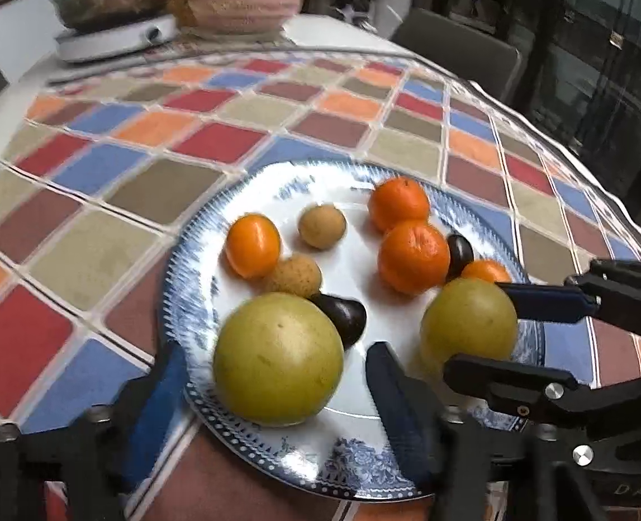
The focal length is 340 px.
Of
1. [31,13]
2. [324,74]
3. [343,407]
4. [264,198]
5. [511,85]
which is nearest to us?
[343,407]

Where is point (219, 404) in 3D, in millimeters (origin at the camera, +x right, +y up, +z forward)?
(-39, -58, 124)

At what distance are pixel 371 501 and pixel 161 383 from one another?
8.9 centimetres

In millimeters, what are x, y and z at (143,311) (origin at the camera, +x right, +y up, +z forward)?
(-90, -27, 158)

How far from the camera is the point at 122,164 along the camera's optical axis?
0.238m

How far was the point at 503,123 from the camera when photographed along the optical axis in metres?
0.453

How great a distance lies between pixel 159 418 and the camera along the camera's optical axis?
0.274ft

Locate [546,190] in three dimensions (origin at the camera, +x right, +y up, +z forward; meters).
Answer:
(0.262, 0.078, 0.327)

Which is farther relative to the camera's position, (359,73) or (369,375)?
(359,73)

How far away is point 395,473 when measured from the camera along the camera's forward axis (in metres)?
0.116

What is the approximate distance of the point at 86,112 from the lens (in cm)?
30.0

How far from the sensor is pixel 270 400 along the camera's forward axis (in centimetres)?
10.1

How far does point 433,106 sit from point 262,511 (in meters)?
0.476

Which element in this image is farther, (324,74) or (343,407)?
(324,74)

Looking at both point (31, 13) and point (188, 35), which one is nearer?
point (188, 35)

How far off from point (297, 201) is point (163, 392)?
6.23 inches

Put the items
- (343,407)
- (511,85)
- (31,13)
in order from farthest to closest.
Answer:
1. (31,13)
2. (511,85)
3. (343,407)

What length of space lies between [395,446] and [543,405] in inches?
2.06

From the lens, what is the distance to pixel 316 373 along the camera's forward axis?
0.348 ft

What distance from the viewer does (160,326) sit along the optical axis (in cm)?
14.1

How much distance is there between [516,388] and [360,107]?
348mm

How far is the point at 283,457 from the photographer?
0.114 meters

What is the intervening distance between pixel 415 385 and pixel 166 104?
1.203ft
